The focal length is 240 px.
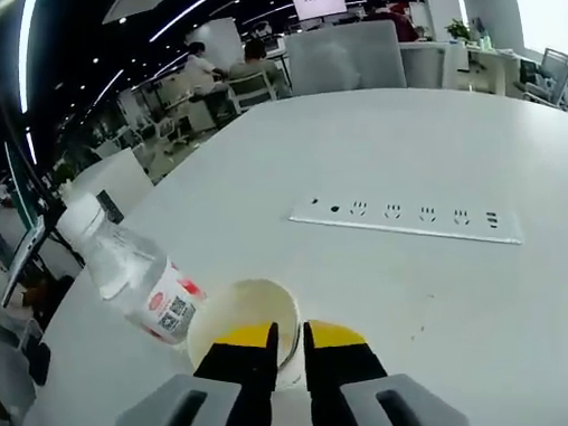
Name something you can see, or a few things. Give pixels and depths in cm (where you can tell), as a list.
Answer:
- cup (244, 313)
- power strip (405, 219): 25.6 cm
- bottle (131, 268): 12.2 cm
- white desk (445, 313): 16.0 cm

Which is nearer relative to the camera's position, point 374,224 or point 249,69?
point 374,224

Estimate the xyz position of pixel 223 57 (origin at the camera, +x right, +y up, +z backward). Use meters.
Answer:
(-1.283, 3.286, -4.080)

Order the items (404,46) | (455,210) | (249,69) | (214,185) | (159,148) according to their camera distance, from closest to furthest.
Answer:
(455,210) → (214,185) → (404,46) → (249,69) → (159,148)

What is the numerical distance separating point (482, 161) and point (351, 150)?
24.4cm

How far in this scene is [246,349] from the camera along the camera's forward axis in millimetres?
80

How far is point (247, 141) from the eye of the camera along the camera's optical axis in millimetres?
601

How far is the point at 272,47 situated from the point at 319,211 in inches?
142.22

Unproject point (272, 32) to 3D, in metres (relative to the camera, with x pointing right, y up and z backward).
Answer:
(-0.173, 2.656, -2.734)

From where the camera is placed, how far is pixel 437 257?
0.204 metres

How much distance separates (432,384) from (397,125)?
473 mm

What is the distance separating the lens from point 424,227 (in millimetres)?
237

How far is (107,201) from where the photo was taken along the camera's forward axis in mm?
1543

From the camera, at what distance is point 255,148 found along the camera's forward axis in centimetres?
54.6

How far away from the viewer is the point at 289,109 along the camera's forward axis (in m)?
0.733

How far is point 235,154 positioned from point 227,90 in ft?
9.586

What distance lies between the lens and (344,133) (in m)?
0.472

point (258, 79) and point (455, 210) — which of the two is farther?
point (258, 79)
